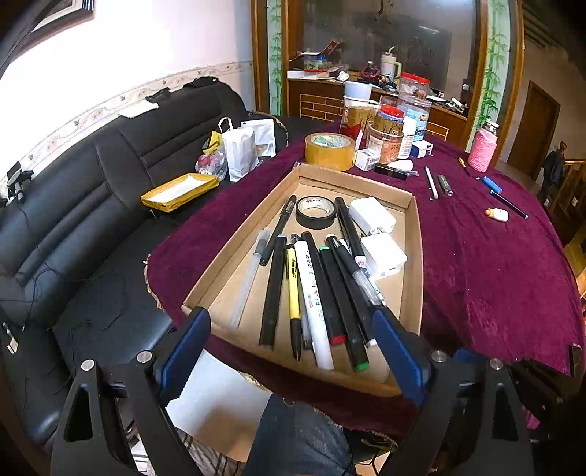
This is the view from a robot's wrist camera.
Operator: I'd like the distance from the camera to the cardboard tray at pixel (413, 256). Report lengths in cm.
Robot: 25.2
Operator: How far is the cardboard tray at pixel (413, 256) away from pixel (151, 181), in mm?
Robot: 1072
